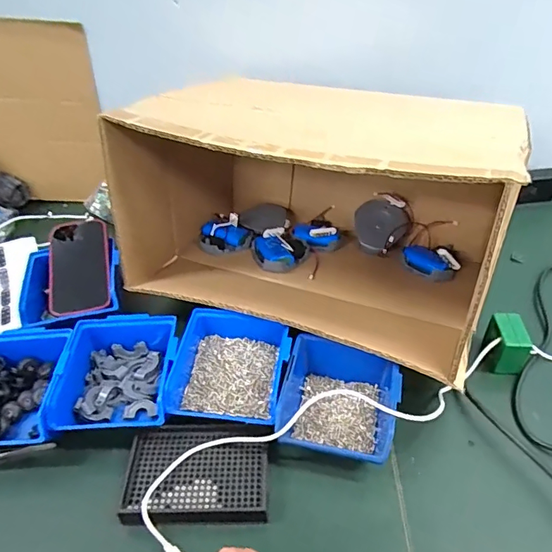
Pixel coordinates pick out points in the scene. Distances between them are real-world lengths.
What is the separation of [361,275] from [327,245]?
74mm

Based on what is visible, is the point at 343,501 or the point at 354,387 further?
the point at 354,387

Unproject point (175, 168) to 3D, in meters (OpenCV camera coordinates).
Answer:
(-0.136, -0.146, 0.644)

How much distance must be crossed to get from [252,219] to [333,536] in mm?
475

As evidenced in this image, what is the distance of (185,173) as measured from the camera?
670 mm

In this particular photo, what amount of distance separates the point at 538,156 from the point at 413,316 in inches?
20.35

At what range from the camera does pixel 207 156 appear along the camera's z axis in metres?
0.703

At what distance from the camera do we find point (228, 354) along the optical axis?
22.17 inches

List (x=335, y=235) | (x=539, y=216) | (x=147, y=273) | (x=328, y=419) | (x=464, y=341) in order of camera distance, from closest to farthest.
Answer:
(x=464, y=341), (x=328, y=419), (x=147, y=273), (x=335, y=235), (x=539, y=216)

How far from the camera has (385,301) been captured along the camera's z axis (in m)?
0.619

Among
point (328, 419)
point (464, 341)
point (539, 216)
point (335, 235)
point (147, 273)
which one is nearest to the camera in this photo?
point (464, 341)

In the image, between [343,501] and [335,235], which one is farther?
[335,235]

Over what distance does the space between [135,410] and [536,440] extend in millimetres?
432

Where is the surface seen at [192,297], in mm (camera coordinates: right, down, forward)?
(-102, 26, 577)

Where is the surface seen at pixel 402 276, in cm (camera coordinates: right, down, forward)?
(17.5, 0.1, 65.7)

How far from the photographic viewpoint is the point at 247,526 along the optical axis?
0.432 m

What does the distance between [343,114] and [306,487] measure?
1.325 feet

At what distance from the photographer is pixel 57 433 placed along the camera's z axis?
19.90 inches

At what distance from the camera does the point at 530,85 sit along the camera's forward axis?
0.875m

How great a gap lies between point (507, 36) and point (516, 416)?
70.9 centimetres

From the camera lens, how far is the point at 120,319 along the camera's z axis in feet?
1.830

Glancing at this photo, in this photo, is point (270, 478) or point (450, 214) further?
point (450, 214)

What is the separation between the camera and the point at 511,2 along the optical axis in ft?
2.767
